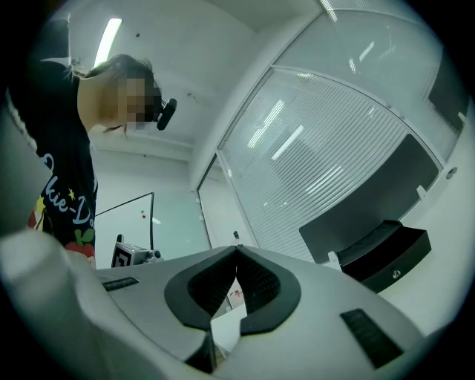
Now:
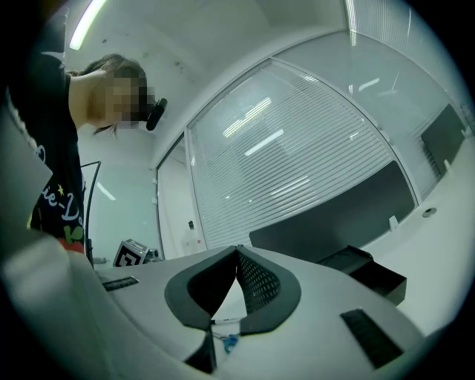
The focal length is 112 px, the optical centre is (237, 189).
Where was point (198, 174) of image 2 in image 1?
[240, 187]
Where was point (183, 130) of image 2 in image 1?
[215, 152]
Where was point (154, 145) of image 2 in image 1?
[190, 169]
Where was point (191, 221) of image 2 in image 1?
[235, 231]
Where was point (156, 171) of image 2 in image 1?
[197, 191]
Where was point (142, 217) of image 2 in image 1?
[193, 234]
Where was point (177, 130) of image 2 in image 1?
[209, 153]
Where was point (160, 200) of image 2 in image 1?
[205, 216]
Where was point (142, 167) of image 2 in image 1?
[184, 190]
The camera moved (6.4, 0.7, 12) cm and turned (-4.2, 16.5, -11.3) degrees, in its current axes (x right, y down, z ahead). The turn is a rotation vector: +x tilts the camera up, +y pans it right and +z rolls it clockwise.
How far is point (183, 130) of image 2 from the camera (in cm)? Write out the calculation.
Match in image 1: (215, 152)
Lens distortion: too large to triangulate
Depth by eye ~ 123.0 cm
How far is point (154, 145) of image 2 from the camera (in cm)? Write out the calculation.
Match in image 1: (190, 169)
Lens distortion: too large to triangulate
Depth by eye ~ 183.5 cm
